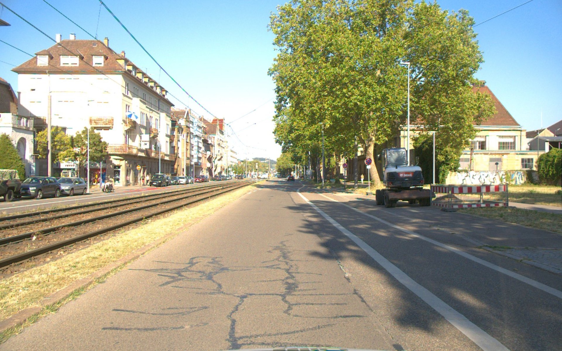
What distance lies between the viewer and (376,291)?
21.2 ft

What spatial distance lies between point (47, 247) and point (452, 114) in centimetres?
3193

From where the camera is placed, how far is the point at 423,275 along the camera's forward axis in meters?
7.60

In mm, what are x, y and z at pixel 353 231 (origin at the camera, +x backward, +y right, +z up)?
(-13339, 1903, -1595)

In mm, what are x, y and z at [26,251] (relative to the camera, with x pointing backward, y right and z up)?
(-9668, -5304, -1542)

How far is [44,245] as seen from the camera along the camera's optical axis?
35.8 ft

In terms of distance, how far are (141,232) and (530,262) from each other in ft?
28.9

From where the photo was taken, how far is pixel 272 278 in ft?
23.5

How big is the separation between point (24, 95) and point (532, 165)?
236 feet

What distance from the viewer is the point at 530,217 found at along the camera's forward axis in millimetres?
15911

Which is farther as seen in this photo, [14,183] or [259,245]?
[14,183]

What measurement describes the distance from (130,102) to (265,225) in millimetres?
61975

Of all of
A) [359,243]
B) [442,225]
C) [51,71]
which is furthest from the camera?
[51,71]

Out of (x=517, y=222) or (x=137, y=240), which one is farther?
(x=517, y=222)

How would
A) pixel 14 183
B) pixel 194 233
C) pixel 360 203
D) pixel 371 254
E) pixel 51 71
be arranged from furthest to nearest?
1. pixel 51 71
2. pixel 14 183
3. pixel 360 203
4. pixel 194 233
5. pixel 371 254

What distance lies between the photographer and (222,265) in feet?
26.5

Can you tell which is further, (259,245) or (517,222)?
(517,222)

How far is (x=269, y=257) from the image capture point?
9.02m

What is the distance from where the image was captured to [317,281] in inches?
272

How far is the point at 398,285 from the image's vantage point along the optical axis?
6.71m

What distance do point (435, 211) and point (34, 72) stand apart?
64.0m

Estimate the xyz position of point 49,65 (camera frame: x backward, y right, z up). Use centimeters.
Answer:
(-6662, -3331, 1444)

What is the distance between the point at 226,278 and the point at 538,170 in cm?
5567
